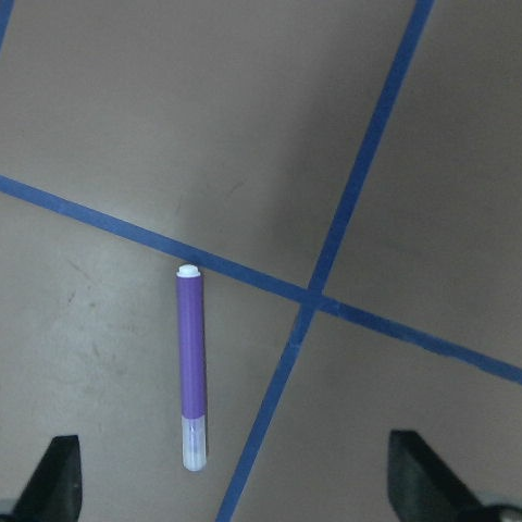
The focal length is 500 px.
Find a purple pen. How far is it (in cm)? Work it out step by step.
Location: (190, 290)
Edges: (188, 264), (196, 470)
Apparent size = sqrt((196 - 188)^2 + (470 - 264)^2) = 206 px
Actual size ≈ 14.3 cm
Depth = focal length * actual size / apparent size = 500 * 14.3 / 206 = 34.7 cm
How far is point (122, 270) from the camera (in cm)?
32.9
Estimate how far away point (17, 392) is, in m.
0.343
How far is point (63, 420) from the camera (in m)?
0.345
